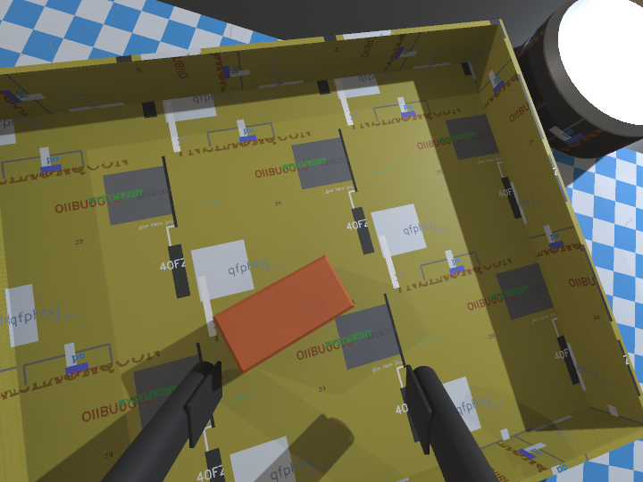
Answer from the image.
the block at pixel x=282, y=313 camera distance - 12.9 cm
viewer distance to the spot at pixel x=254, y=269 - 15.5 cm
distance from camera to the tray at pixel x=266, y=193 - 16.3 cm
the can at pixel x=588, y=76 depth value - 16.7 cm
estimated depth of the spot at pixel x=565, y=369 - 17.0 cm
the spot at pixel x=440, y=269 depth estimate - 17.0 cm
the spot at pixel x=225, y=421 depth from viewpoint - 14.1 cm
the tray at pixel x=266, y=193 to the can at pixel x=588, y=76 dist - 17.1 cm
